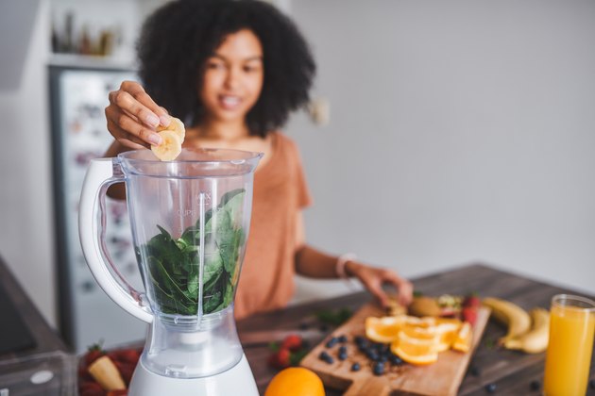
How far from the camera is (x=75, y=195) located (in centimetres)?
292

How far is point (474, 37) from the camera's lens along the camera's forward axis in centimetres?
219

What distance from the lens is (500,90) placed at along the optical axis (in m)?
2.11

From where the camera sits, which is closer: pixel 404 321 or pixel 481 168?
pixel 404 321

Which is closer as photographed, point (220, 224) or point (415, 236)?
point (220, 224)

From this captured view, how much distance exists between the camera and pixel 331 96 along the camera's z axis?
115 inches

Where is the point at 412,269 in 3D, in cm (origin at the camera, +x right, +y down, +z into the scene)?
(59, 37, 261)

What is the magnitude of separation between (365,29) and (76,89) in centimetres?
164

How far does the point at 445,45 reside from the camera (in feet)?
7.60

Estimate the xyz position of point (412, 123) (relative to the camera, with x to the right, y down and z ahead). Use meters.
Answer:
(0.58, -0.38, 2.53)

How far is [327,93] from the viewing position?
294 cm

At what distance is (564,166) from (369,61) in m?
1.15

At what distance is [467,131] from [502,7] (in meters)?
0.53

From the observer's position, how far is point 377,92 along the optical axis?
2.67 m

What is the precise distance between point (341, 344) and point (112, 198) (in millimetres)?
566

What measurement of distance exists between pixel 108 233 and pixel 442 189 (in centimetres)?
193

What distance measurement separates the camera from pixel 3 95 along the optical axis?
9.29 feet

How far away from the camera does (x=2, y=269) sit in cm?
148

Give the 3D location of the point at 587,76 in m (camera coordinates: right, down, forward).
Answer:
(1.06, -0.44, 1.84)

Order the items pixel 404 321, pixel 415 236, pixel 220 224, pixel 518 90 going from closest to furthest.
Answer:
pixel 220 224
pixel 404 321
pixel 518 90
pixel 415 236

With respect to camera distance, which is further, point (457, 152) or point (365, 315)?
point (457, 152)

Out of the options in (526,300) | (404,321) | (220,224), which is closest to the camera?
(220,224)

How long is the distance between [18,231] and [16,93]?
2.61ft
